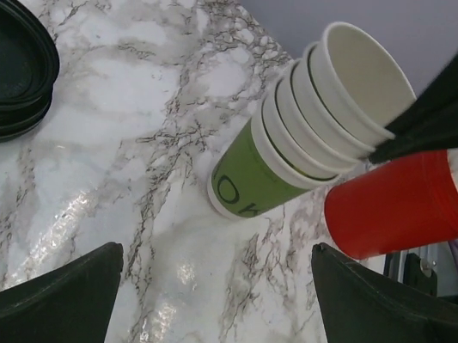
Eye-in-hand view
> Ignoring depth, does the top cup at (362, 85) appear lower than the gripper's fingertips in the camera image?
No.
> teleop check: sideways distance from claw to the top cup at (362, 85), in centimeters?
Maybe 10.6 centimeters right.
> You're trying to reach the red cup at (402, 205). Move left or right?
It's right for the red cup at (402, 205).
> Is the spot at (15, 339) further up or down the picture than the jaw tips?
In the picture, the spot at (15, 339) appears further down.
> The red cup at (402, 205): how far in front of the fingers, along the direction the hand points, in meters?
Something like 0.148 meters.
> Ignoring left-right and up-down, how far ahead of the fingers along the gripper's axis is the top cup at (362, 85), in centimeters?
Approx. 15.2 centimeters.
